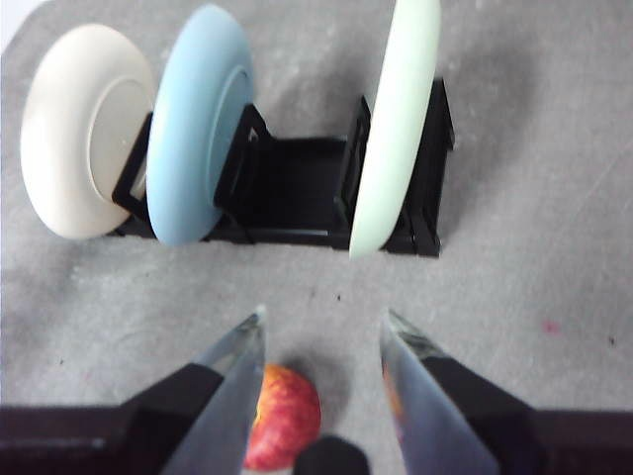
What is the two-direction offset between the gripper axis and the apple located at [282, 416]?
left: 2.7 cm; down: 14.2 cm

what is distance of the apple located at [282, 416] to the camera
29.0 cm

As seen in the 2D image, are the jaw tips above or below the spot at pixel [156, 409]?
above

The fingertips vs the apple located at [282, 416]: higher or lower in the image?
higher

